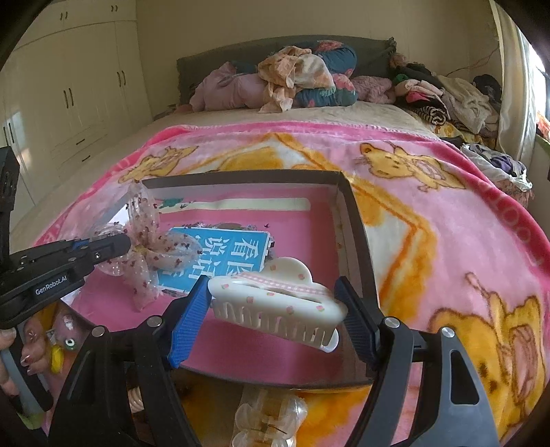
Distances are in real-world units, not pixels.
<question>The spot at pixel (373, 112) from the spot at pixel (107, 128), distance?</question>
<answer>260.7 cm.</answer>
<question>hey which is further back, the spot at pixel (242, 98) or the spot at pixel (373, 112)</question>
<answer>The spot at pixel (242, 98).</answer>
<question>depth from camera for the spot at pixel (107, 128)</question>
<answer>167.6 cm.</answer>
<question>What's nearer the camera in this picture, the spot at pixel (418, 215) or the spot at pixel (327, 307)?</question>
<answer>The spot at pixel (327, 307).</answer>
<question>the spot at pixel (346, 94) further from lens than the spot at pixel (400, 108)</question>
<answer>No.</answer>
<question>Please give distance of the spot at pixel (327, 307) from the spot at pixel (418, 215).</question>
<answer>20.5 cm.</answer>
